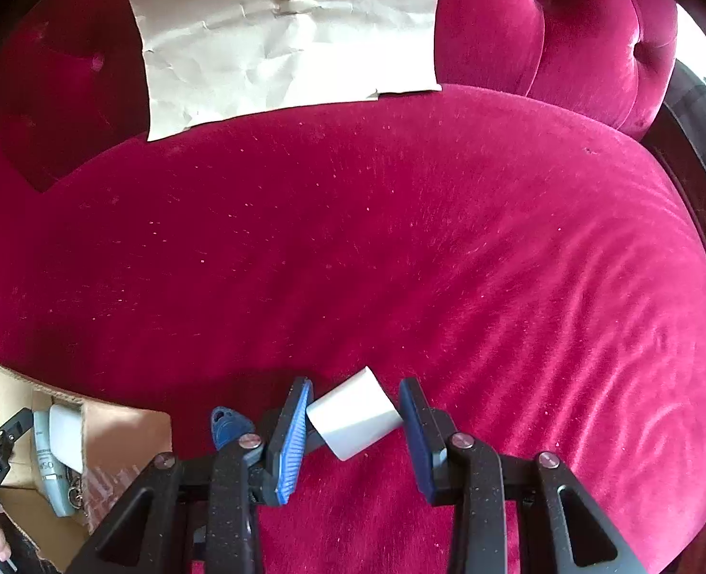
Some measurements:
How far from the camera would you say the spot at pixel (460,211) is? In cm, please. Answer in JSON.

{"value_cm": 17.2}

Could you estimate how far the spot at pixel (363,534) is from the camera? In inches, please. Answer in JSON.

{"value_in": 4.3}

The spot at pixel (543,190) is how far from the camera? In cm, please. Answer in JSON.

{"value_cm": 17.9}

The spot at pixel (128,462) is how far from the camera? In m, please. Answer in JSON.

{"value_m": 0.115}

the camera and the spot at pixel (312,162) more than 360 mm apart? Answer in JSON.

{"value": false}

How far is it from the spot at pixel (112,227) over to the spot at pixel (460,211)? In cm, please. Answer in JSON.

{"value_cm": 27.8}

